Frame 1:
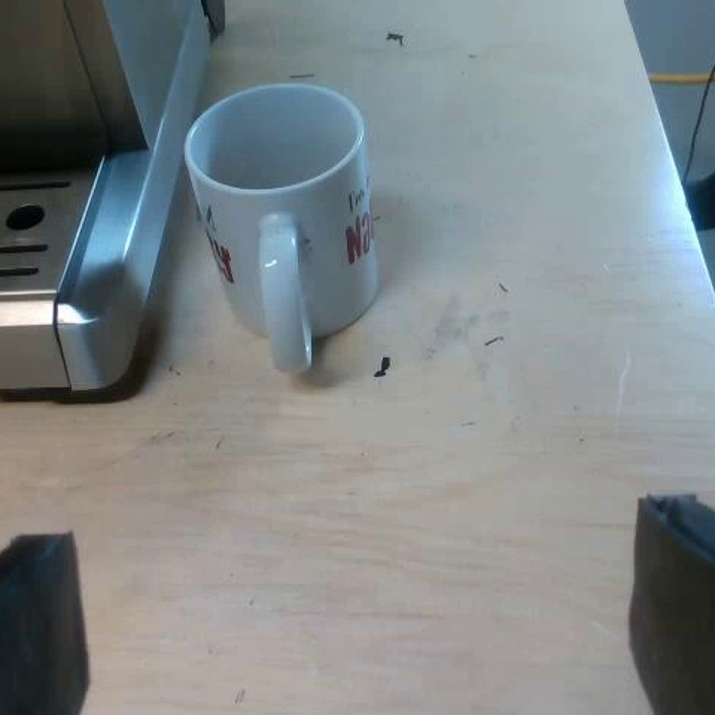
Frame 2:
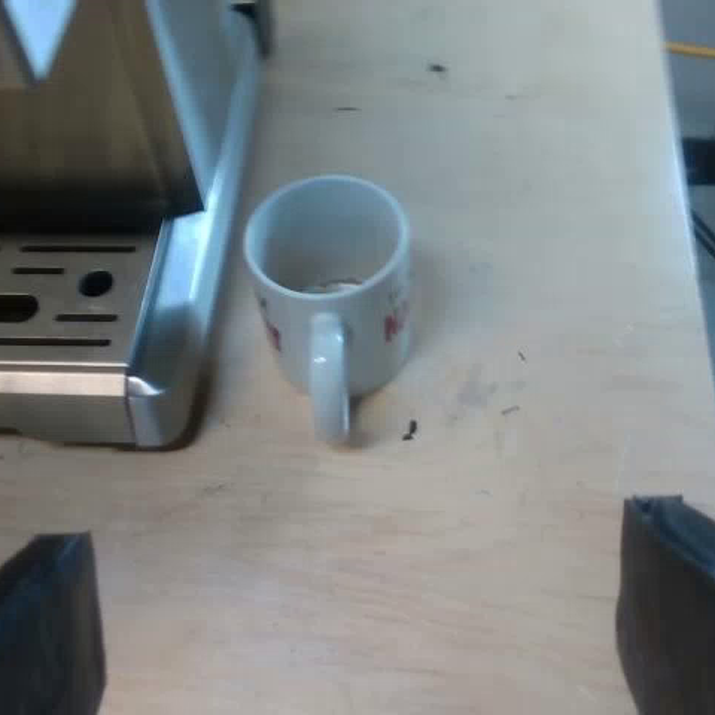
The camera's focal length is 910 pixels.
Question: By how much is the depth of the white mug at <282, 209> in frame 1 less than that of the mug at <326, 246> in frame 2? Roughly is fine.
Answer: 5 in.

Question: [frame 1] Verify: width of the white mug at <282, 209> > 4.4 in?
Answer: No.

